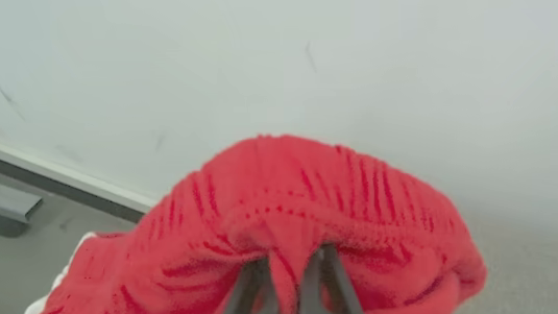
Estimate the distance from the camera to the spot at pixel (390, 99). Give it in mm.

511 mm.

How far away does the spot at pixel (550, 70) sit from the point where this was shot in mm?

436 mm.

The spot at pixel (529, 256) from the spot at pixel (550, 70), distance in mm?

170 mm.

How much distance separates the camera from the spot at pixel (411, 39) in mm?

473 mm.

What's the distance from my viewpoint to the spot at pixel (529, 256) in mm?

359 mm.

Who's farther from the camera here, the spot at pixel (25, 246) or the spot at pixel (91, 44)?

The spot at pixel (25, 246).

